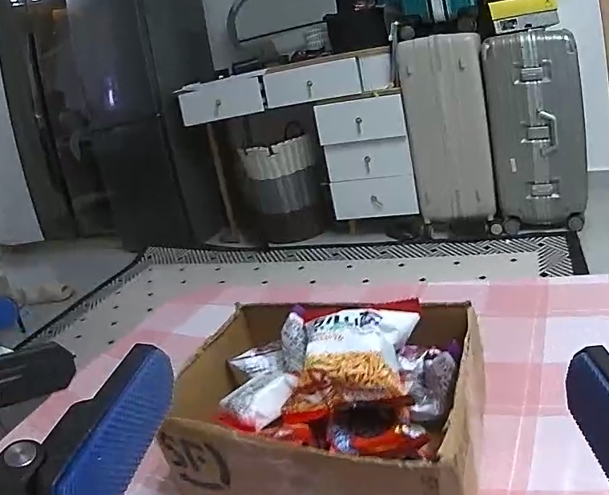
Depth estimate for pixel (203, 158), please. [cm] 262.2cm
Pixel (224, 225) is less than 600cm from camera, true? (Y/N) Y
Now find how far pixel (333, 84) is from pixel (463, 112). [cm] 56.6cm
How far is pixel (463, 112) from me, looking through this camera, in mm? 1862mm
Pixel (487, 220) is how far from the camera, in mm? 2030mm
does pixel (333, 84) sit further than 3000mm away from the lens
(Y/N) N
